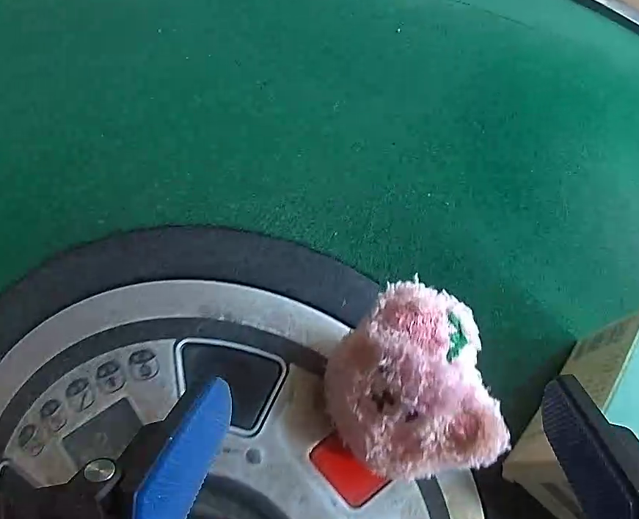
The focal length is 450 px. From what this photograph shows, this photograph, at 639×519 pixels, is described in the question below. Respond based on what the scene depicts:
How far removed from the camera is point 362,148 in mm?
193

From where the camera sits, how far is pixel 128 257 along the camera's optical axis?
0.155 m

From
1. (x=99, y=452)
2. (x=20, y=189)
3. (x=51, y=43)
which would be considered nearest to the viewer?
(x=99, y=452)

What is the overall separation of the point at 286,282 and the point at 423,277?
0.054m

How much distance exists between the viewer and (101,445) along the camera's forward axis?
0.127 m

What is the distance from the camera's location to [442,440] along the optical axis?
0.116 m

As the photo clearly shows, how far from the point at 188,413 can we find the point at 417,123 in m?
0.167

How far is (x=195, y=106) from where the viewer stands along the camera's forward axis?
0.188 meters

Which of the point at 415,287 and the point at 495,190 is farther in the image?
the point at 495,190

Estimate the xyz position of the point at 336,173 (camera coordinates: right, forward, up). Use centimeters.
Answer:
(0.7, 18.6, 3.6)

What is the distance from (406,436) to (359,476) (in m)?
0.032

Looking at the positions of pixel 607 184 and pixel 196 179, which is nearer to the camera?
pixel 196 179

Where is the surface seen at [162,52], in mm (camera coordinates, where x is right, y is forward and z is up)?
(-80, 198, 101)

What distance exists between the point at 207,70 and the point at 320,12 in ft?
0.261

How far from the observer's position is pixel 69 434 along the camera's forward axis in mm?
127

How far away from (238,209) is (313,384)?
7.1cm

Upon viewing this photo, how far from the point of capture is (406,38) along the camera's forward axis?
233 millimetres

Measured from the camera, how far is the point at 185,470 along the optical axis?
3.41 inches

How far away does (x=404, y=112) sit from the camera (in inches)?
8.16

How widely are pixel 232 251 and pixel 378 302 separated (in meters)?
0.059

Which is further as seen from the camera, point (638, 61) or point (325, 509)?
point (638, 61)

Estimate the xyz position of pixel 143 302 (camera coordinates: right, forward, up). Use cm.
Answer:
(-6.2, 15.0, -1.5)

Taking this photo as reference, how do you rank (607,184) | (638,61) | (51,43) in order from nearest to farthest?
(51,43) < (607,184) < (638,61)
